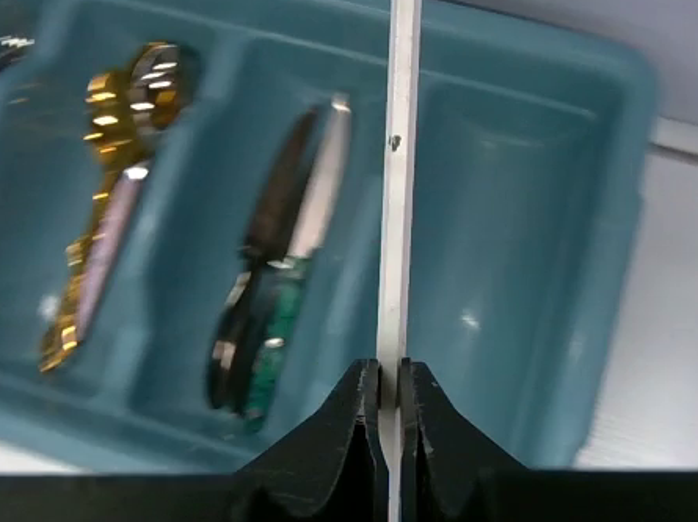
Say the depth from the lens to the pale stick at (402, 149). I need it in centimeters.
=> It's roughly 13.0 centimeters from the lens.
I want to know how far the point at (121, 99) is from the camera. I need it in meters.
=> 0.425 meters or so.
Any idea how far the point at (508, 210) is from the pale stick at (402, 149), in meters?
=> That's roughly 0.293 meters.
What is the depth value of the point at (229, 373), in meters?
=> The depth is 0.403 meters.
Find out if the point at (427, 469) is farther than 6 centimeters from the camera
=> Yes.
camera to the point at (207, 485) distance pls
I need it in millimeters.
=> The depth is 39 millimeters.
